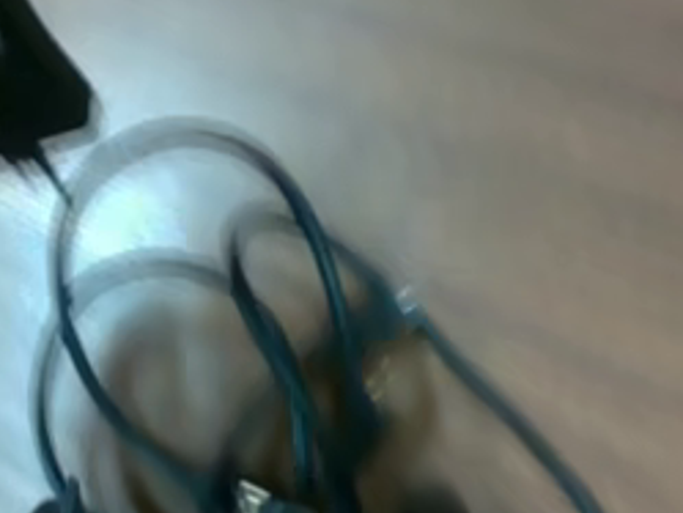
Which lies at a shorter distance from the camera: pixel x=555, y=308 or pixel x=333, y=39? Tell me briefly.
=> Pixel x=555, y=308 is the nearer one.
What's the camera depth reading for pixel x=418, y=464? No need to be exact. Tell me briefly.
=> About 310 millimeters from the camera.
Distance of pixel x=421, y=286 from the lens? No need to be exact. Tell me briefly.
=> Close to 335 millimeters.
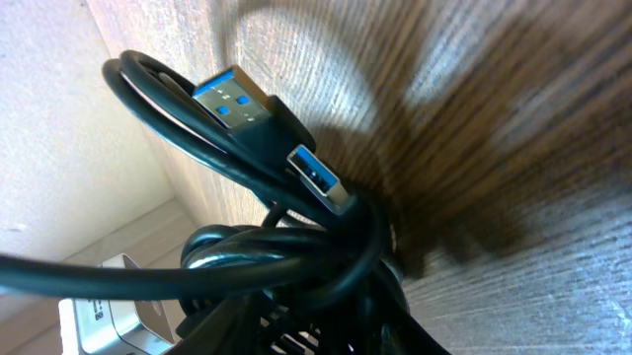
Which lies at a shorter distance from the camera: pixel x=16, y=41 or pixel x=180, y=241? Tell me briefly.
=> Pixel x=16, y=41 is the nearer one.
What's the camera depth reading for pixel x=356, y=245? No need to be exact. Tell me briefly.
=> About 96 millimeters from the camera.
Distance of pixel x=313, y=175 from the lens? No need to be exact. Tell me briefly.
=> Close to 82 millimeters.
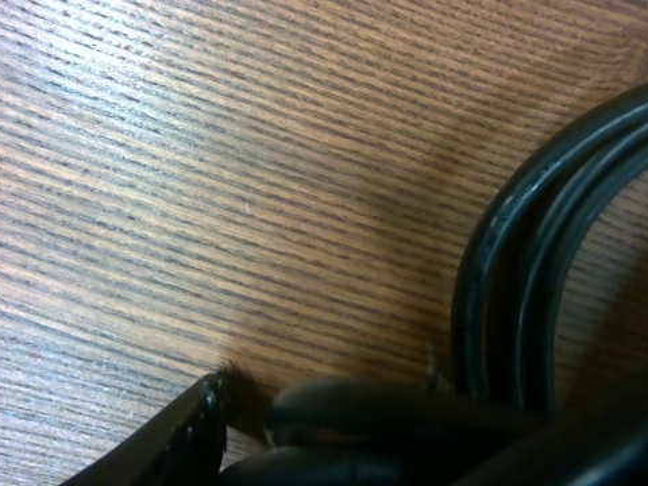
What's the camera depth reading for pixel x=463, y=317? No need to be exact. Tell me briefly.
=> About 92 millimeters from the camera.
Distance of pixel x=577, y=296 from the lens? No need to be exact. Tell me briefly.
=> Close to 96 millimeters.
